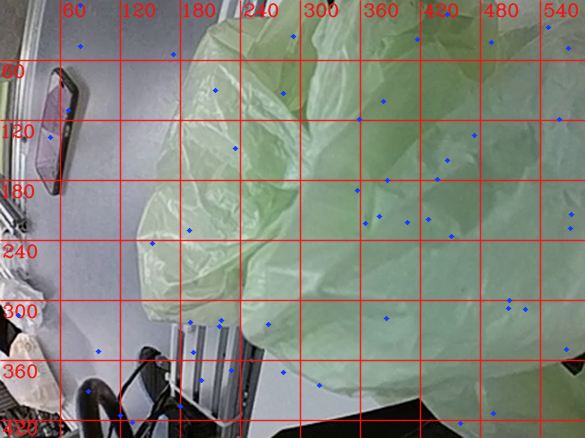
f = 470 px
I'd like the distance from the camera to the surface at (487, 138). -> The depth is 0.083 meters.
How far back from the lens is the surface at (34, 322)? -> The surface at (34, 322) sits about 0.725 meters away.
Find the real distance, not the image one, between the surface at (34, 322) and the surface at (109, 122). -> Approximately 0.430 meters.
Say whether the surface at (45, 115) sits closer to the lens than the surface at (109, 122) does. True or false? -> false
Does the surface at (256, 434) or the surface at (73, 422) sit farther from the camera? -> That's the surface at (73, 422).
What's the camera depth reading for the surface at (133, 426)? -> I'd say 0.608 meters.
